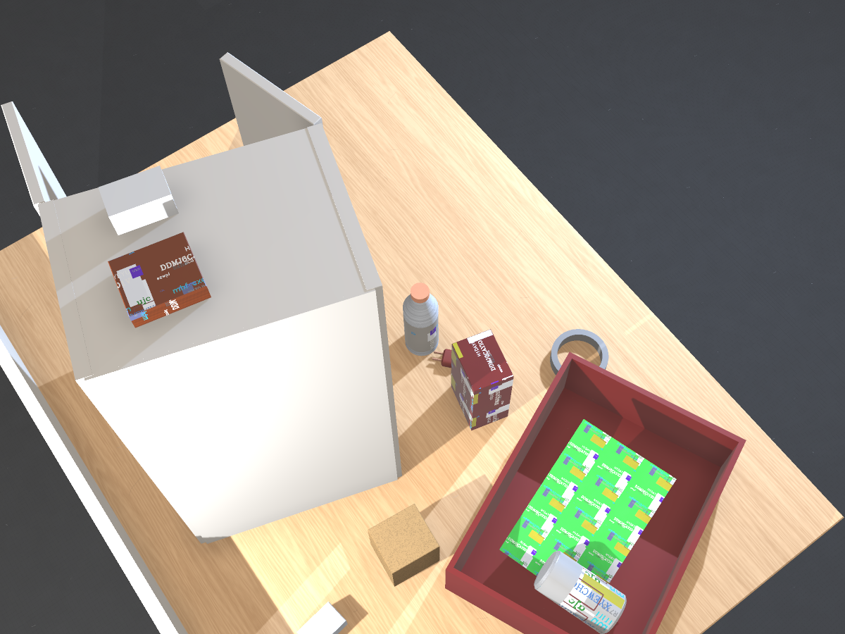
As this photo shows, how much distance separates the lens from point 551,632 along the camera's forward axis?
1.498 m

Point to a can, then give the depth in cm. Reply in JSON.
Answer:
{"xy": [580, 592], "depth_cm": 151.5}

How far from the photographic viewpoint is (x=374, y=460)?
1.603 m

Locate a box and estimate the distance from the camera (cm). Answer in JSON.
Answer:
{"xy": [481, 379], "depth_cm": 161.4}

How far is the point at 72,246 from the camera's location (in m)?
1.174

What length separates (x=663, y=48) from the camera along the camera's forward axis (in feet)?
10.374

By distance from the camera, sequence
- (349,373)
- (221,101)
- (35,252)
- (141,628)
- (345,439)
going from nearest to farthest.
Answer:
(349,373) → (345,439) → (35,252) → (141,628) → (221,101)

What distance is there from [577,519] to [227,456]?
0.544m

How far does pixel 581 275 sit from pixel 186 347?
0.940 metres

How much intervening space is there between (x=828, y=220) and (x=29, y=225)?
2.185 metres

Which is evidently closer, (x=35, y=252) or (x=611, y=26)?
(x=35, y=252)

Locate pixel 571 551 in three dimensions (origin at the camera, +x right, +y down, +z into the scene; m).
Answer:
(0.224, 0.353, 1.590)

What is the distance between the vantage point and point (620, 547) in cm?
157.4

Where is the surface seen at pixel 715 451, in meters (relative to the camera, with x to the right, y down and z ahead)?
(0.465, 0.214, 1.681)

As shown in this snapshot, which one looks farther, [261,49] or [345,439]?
[261,49]

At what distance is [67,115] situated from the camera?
3084 millimetres

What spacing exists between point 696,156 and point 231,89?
1.942 metres

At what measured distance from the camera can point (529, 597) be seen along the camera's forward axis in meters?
1.626

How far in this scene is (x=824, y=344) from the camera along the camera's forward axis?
2712 mm
